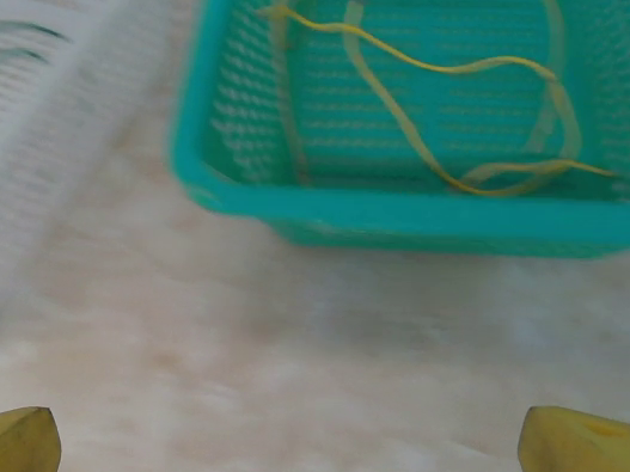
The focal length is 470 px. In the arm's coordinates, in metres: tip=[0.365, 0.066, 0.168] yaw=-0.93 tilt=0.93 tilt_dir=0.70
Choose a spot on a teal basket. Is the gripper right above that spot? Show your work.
Teal basket: pixel (349, 170)
Where the gripper would land: (311, 468)
Offset right in the image ~ 0.029 m
Offset up in the image ~ 0.174 m
Image right, in the arm's axes = (cos(yaw), sin(yaw)) = (cos(-0.93), sin(-0.93)) = (0.598, -0.802)
Image up, in the arm's axes = (-sin(yaw), cos(yaw)) = (0.802, 0.598)
Move = offset right * image right + offset up * image up = 0.029 * (0.598, -0.802) + 0.174 * (0.802, 0.598) = (0.157, 0.081) m
Target = tip + move = (0.365, 0.066) + (0.157, 0.081) = (0.522, 0.147) m
Distance to move = sqrt(0.157**2 + 0.081**2) = 0.177 m
Lined up (within 0.02 m)? 0.177 >= 0.02, so no
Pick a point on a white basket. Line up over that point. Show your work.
White basket: pixel (4, 138)
Where the gripper would land: (311, 468)
Offset right in the image ~ -0.209 m
Offset up in the image ~ 0.210 m
Image right, in the arm's axes = (cos(yaw), sin(yaw)) = (cos(-0.93), sin(-0.93)) = (0.598, -0.802)
Image up, in the arm's axes = (-sin(yaw), cos(yaw)) = (0.802, 0.598)
Move = offset right * image right + offset up * image up = -0.209 * (0.598, -0.802) + 0.210 * (0.802, 0.598) = (0.043, 0.293) m
Target = tip + move = (0.365, 0.066) + (0.043, 0.293) = (0.408, 0.359) m
Distance to move = sqrt(0.043**2 + 0.293**2) = 0.296 m
Lined up to begin with (within 0.02 m)? 0.296 >= 0.02, so no
